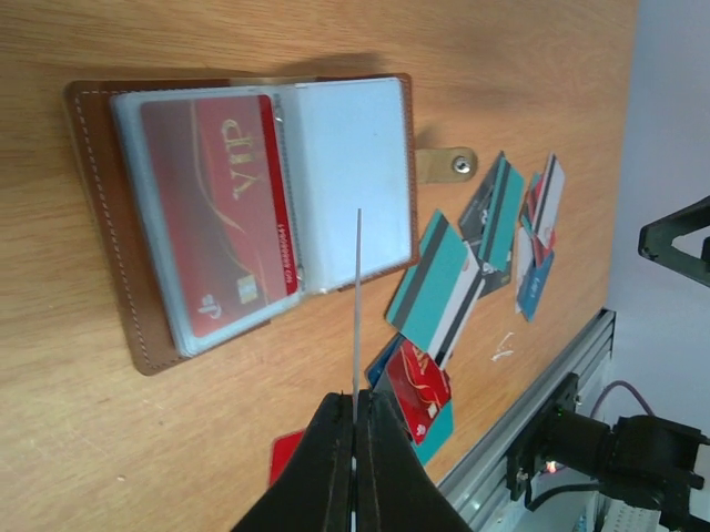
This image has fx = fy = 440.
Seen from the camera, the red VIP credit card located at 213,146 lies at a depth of 0.158 meters.
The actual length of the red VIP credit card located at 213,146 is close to 0.085 meters.
